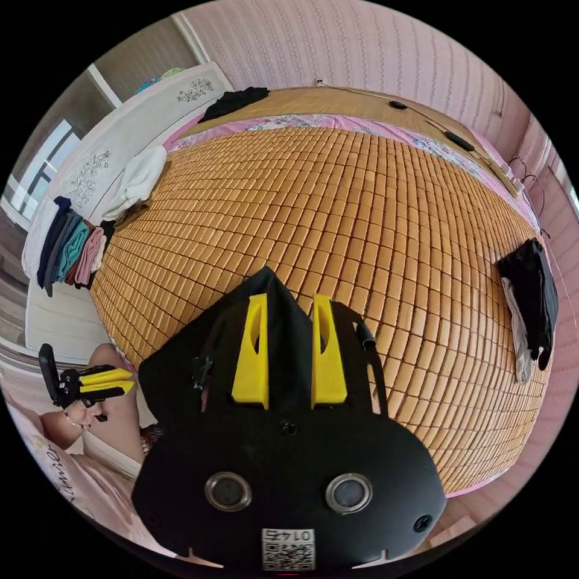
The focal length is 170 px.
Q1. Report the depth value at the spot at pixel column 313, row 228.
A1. 300 millimetres.

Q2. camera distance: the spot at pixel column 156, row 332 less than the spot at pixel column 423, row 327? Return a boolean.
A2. False

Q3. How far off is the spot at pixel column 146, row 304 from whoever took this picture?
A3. 327 millimetres.

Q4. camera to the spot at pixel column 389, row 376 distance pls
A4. 204 millimetres.

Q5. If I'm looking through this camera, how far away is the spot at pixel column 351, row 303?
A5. 243 millimetres.

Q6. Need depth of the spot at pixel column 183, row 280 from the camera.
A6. 321 millimetres.

